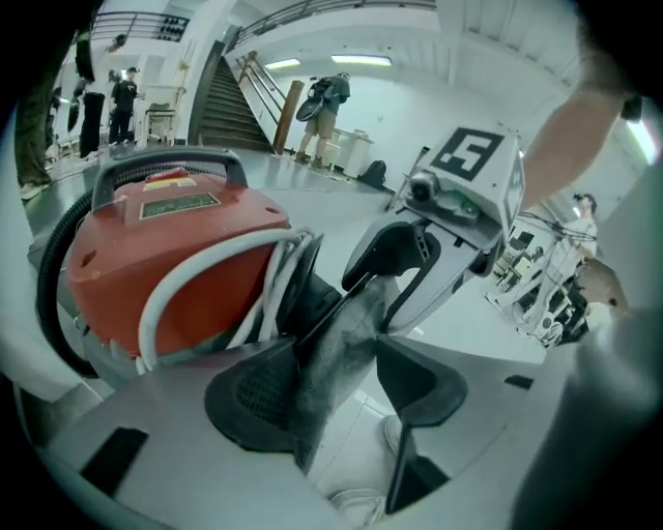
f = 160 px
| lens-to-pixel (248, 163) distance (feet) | 3.2 |
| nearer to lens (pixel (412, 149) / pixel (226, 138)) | pixel (226, 138) |
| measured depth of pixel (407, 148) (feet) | 7.4 |
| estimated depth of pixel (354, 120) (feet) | 8.0 |
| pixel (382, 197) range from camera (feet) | 6.9 |
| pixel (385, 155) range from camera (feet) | 8.1 |
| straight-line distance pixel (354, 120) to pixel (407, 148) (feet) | 4.0 |
